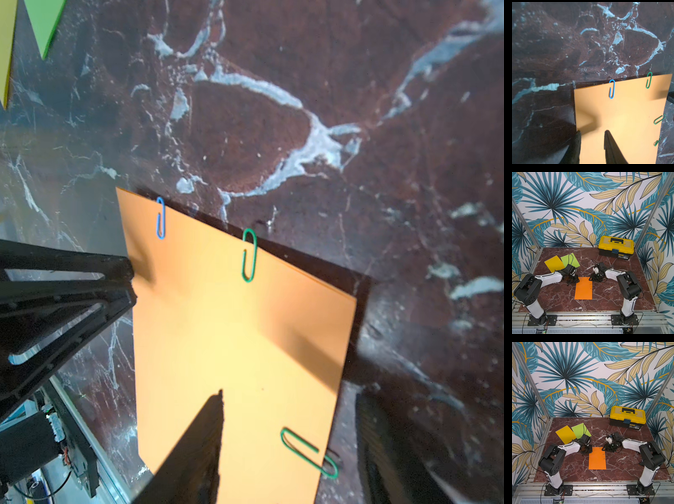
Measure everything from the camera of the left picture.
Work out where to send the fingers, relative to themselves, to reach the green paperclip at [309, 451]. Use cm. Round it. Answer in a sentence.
Shift 1 cm right, 3 cm down and 1 cm forward.
